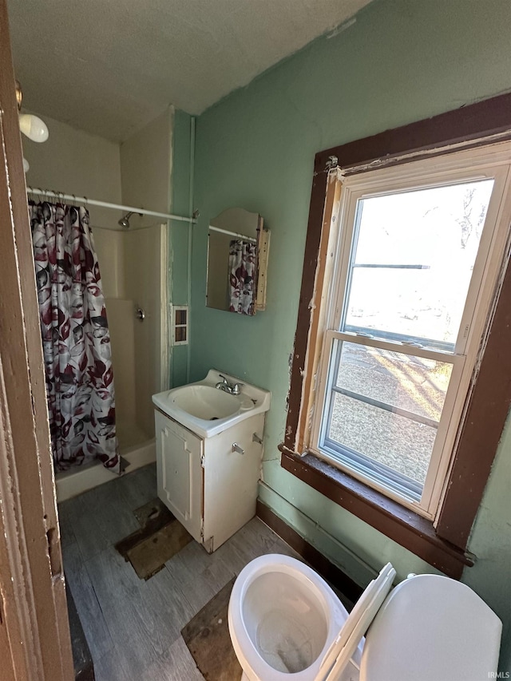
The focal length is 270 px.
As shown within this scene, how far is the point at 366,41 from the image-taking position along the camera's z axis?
969 millimetres

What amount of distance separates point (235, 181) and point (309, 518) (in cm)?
180

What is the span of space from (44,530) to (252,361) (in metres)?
1.15

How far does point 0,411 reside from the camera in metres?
0.37

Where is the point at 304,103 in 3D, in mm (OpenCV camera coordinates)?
(208, -1005, 1156)

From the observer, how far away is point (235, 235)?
1.47m

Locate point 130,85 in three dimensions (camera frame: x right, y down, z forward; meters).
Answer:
(-0.65, -1.32, 1.41)

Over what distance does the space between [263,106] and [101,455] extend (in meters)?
2.22

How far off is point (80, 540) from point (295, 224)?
6.40ft

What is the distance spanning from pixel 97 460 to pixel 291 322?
64.1 inches

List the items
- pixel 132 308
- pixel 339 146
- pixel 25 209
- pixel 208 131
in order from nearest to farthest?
1. pixel 25 209
2. pixel 339 146
3. pixel 208 131
4. pixel 132 308

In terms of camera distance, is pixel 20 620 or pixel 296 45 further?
pixel 296 45

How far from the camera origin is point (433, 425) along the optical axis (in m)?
1.03

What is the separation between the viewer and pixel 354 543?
3.97 ft

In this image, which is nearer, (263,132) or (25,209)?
(25,209)

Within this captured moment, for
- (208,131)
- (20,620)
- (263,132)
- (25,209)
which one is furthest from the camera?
(208,131)

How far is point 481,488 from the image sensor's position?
0.88 metres

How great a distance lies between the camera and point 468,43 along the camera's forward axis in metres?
0.79

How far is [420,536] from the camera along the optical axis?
39.4 inches

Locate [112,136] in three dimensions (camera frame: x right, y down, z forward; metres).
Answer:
(-1.02, -1.46, 1.95)

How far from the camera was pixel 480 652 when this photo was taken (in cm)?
62

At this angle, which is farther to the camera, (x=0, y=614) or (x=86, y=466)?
(x=86, y=466)

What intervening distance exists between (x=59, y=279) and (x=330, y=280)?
4.81ft
